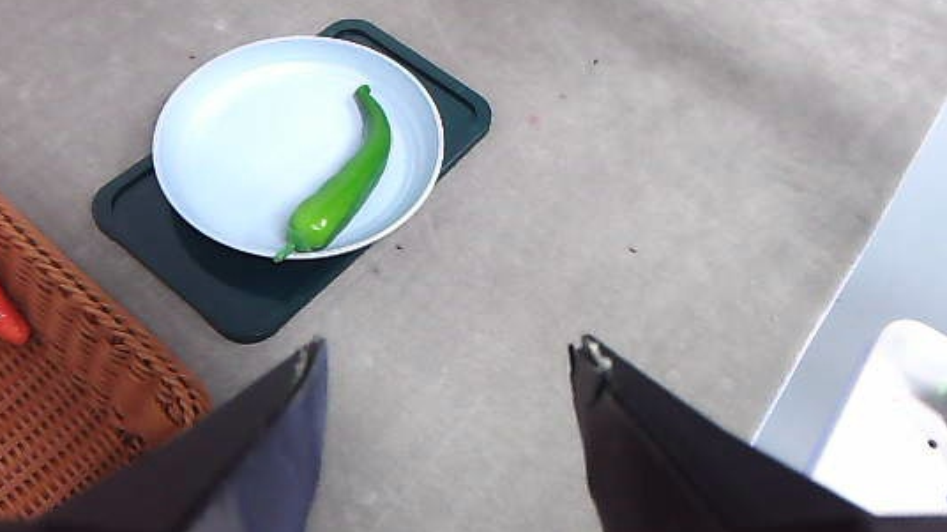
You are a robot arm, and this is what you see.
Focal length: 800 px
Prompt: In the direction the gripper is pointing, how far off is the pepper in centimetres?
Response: That'd be 41.0 centimetres.

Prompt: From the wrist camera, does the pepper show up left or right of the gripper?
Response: Looks like left.

